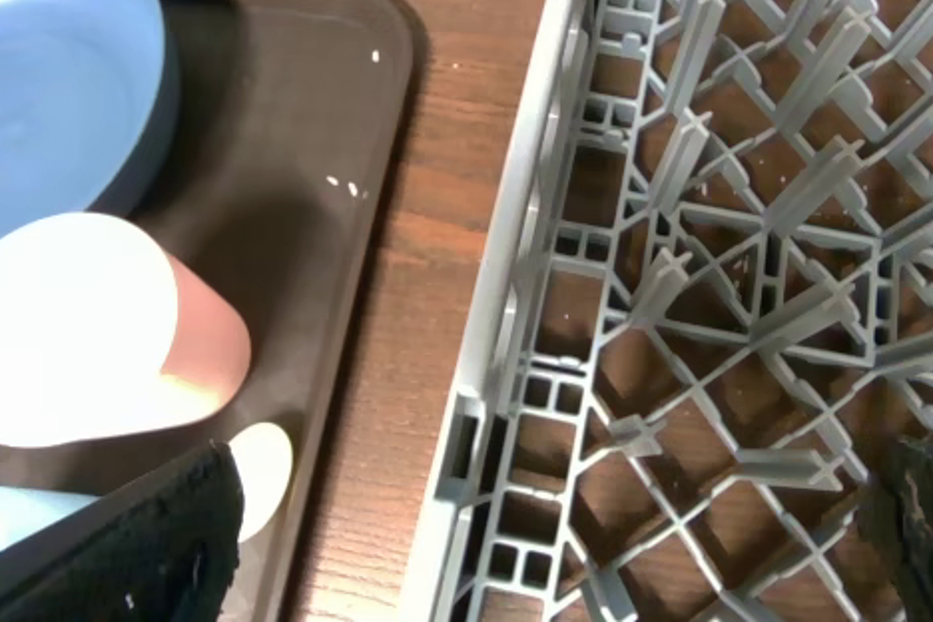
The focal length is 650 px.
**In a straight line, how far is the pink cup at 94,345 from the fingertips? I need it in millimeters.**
Around 181 millimeters

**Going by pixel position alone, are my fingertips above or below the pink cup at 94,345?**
Below

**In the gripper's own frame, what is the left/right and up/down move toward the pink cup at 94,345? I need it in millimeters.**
Left by 145 millimeters, then down by 39 millimeters

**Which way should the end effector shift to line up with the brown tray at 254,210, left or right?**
Left

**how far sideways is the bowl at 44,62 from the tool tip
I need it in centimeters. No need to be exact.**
Left by 26 centimeters

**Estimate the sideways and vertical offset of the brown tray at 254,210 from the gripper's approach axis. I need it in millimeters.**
Left by 142 millimeters, then down by 36 millimeters

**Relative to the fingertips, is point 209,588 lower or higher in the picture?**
Lower

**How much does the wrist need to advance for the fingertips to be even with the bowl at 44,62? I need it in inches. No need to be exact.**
Around 11 inches

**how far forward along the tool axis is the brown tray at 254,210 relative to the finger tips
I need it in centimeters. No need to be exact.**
Around 22 centimeters

